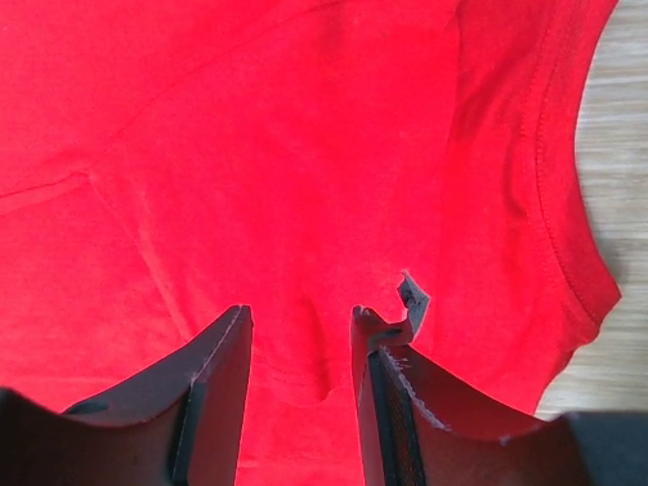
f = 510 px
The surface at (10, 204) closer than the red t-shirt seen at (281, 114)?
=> Nope
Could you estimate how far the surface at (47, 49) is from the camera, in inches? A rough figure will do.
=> 10 inches
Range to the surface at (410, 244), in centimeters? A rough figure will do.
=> 26 centimeters
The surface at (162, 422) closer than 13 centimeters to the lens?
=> Yep
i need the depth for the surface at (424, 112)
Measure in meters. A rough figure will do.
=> 0.23 meters
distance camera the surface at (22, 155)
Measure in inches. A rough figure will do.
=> 11 inches
